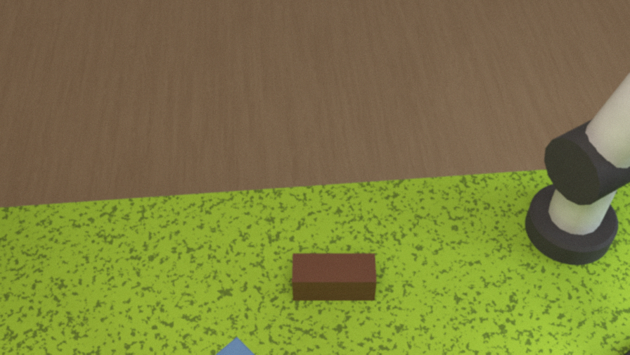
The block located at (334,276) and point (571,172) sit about 11 inches from each other.
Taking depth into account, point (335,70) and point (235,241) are 54 inches apart.
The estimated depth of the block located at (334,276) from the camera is 31 inches.
